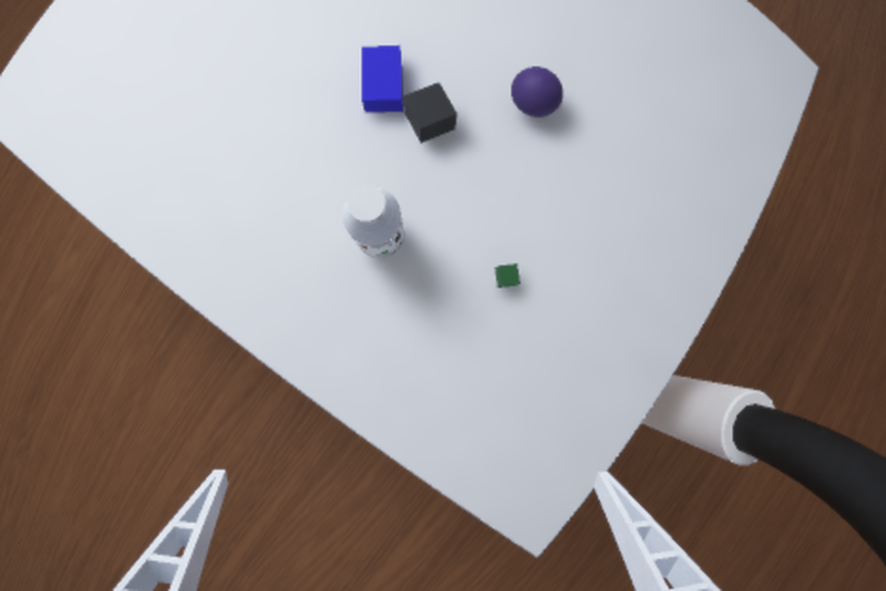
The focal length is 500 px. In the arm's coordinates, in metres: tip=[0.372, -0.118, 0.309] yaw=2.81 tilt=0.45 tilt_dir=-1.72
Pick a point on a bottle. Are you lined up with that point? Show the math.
Bottle: pixel (373, 220)
Spot straight below the gripper: (420, 366)
Offset right in the image ≈ -0.039 m
Offset up in the image ≈ 0.122 m
Image right, in the arm's axes = (cos(yaw), sin(yaw)) = (cos(2.81), sin(2.81)) = (-0.946, 0.326)
Image up, in the arm's axes = (-sin(yaw), cos(yaw)) = (-0.326, -0.946)
Move = offset right × image right + offset up × image up = -0.039 × (-0.946, 0.326) + 0.122 × (-0.326, -0.946) = (-0.003, -0.128) m
New position = tip + move = (0.372, -0.118) + (-0.003, -0.128) = (0.369, -0.246) m
Distance to move = √((-0.003)² + (-0.128)²) = 0.128 m
Lined up (within 0.02 m)? 0.128 ≥ 0.02, so no
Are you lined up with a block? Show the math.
Block: pixel (508, 275)
Spot straight below the gripper: (420, 366)
Offset right in the image ≈ 0.085 m
Offset up in the image ≈ 0.093 m
Image right, in the arm's axes = (cos(yaw), sin(yaw)) = (cos(2.81), sin(2.81)) = (-0.946, 0.326)
Image up, in the arm's axes = (-sin(yaw), cos(yaw)) = (-0.326, -0.946)
Move = offset right × image right + offset up × image up = 0.085 × (-0.946, 0.326) + 0.093 × (-0.326, -0.946) = (-0.111, -0.060) m
New position = tip + move = (0.372, -0.118) + (-0.111, -0.060) = (0.261, -0.178) m
Distance to move = √((-0.111)² + (-0.060)²) = 0.126 m
Lined up (within 0.02 m)? 0.126 ≥ 0.02, so no
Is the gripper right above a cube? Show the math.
Cube: pixel (430, 112)
Spot straight below the gripper: (420, 366)
Offset right in the image ≈ 0.007 m
Offset up in the image ≈ 0.257 m
Image right, in the arm's axes = (cos(yaw), sin(yaw)) = (cos(2.81), sin(2.81)) = (-0.946, 0.326)
Image up, in the arm's axes = (-sin(yaw), cos(yaw)) = (-0.326, -0.946)
Move = offset right × image right + offset up × image up = 0.007 × (-0.946, 0.326) + 0.257 × (-0.326, -0.946) = (-0.090, -0.241) m
New position = tip + move = (0.372, -0.118) + (-0.090, -0.241) = (0.282, -0.359) m
Distance to move = √((-0.090)² + (-0.241)²) = 0.257 m
Lined up (within 0.02 m)? 0.257 ≥ 0.02, so no
